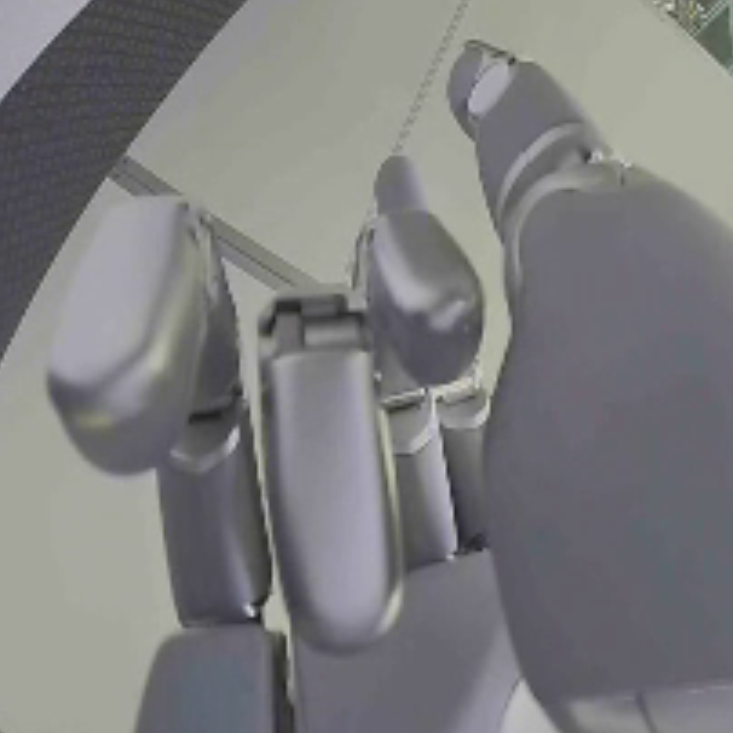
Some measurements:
(1) camera to pixel (691, 121) distance pls
Round it.
Solution: 1.05m
(2) What's the z-distance of pixel (633, 1) from the camera? Round it.
Solution: 0.99m
(3) what depth is pixel (375, 52) at
Round it.
Solution: 1.14m
(4) Need depth of pixel (578, 38) from the camera. Round it.
Solution: 1.07m
